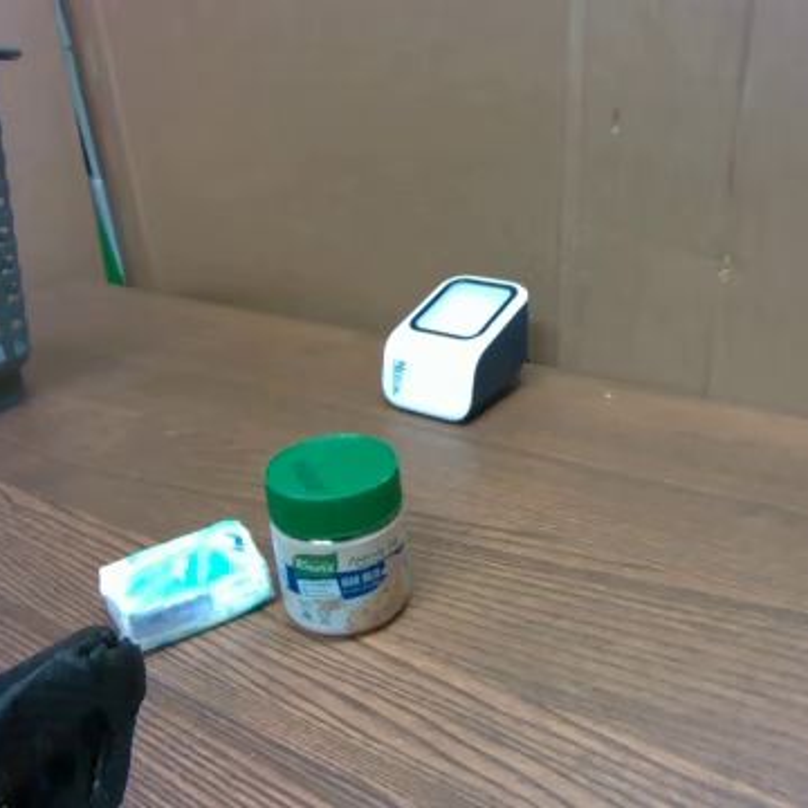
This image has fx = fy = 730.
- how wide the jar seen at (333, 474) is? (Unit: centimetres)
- 6.4 cm.
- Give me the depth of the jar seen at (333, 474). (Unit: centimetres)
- 35.5 cm.
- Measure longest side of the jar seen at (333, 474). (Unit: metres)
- 0.101 m.
